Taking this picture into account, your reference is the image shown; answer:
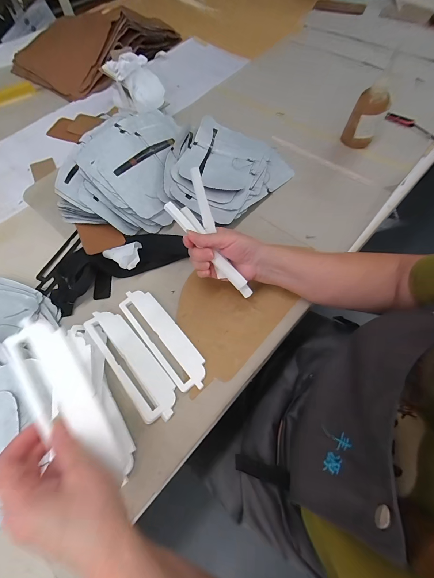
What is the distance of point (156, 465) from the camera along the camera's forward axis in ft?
1.032

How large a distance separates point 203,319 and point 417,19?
3.894 feet

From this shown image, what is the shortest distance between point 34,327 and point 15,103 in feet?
2.388

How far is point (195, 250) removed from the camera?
0.357 metres

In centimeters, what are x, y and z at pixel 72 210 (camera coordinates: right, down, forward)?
(-26.9, -14.7, 48.0)

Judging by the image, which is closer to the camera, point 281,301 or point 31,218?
point 281,301

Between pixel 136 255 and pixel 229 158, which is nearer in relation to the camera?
pixel 136 255

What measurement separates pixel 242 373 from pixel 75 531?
0.234m

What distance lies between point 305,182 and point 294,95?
408 mm

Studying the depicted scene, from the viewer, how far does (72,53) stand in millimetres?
665

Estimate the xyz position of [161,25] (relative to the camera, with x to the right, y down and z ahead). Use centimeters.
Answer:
(-15.2, -72.4, 70.5)

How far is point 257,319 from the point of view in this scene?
1.308 feet

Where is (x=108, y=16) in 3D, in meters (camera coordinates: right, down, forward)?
(-0.262, -0.657, 0.620)

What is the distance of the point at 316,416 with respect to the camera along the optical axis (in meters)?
0.283

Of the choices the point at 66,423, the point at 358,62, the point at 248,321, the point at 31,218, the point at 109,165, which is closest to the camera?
the point at 66,423

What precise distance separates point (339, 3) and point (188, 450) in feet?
4.086

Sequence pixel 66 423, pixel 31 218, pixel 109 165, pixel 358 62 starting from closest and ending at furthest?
pixel 66 423 < pixel 109 165 < pixel 31 218 < pixel 358 62

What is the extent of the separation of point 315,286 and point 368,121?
420 mm

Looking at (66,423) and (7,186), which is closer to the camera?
(66,423)

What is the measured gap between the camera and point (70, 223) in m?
0.496

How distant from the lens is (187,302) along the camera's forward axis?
0.412 meters

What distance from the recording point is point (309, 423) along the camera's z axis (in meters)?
0.291

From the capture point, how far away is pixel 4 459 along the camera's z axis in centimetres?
20.9
